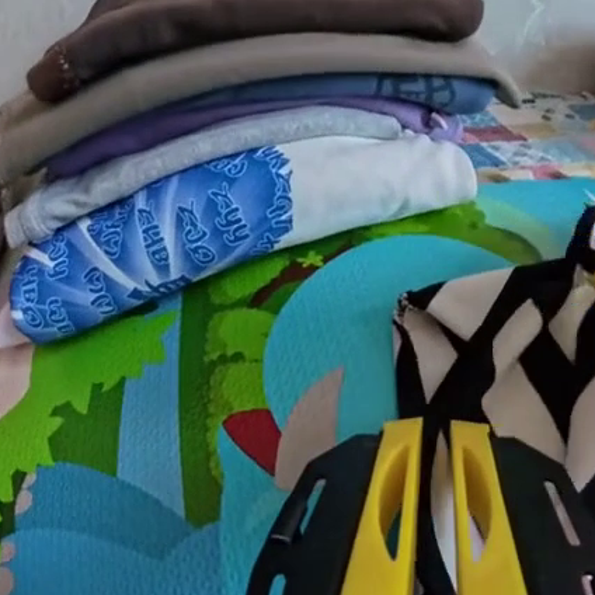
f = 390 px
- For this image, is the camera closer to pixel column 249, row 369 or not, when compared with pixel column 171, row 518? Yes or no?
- No
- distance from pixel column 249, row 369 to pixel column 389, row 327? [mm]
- 100 millimeters
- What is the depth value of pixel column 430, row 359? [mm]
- 233 millimeters
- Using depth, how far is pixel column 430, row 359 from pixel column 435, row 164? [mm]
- 180 millimeters
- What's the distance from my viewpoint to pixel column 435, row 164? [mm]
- 322 millimeters
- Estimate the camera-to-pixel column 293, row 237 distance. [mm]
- 325 millimeters
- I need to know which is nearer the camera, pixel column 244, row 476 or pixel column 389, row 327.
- Pixel column 244, row 476
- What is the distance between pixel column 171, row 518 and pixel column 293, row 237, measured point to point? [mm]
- 217 millimeters
